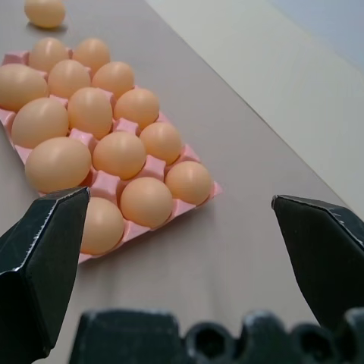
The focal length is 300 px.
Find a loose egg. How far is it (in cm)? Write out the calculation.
Pixel: (45, 11)
Endpoints: (26, 15), (64, 15)
Size in the image = 64 − 26 = 38 px
Physical size ≈ 4.9 cm
Depth = focal length × physical size ÷ size in the image = 300 × 4.9 ÷ 38 = 38.7 cm
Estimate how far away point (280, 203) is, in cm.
9.9
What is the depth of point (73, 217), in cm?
8.4
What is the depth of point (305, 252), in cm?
8.3
